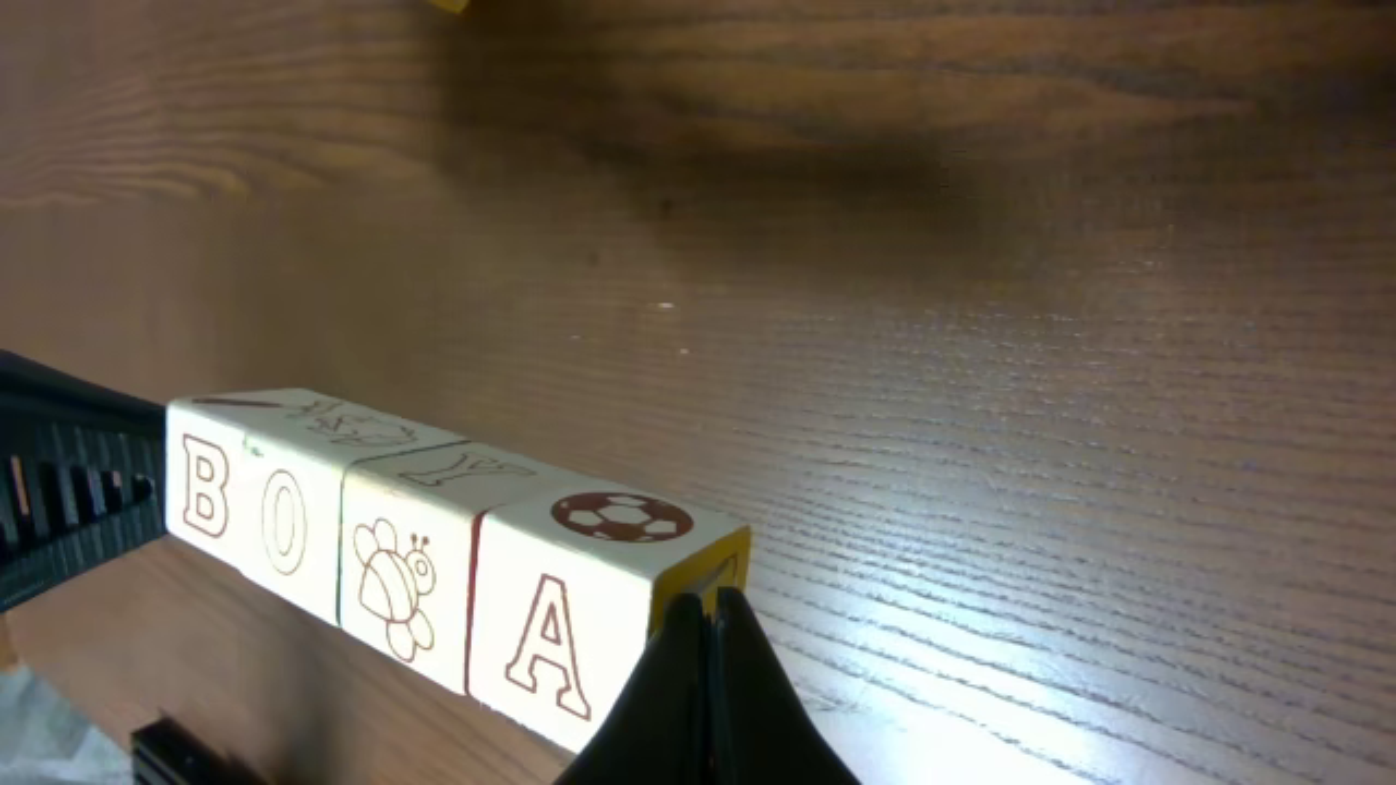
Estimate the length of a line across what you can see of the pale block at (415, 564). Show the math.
Actual span ≈ 3.9 cm
Edges: (373, 644), (478, 445)
Span in the image = √((478 − 373)² + (644 − 445)²) = 225 px
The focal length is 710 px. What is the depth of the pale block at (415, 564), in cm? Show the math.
Distance from the camera = focal length × actual span / span in the image = 710 × 3.9 / 225 = 12.3 cm
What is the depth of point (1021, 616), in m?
0.195
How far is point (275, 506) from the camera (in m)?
0.130
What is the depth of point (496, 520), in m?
0.107
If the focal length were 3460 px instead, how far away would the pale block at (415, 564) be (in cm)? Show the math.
Distance from the camera = focal length × actual span / span in the image = 3460 × 3.9 / 225 = 60.0 cm
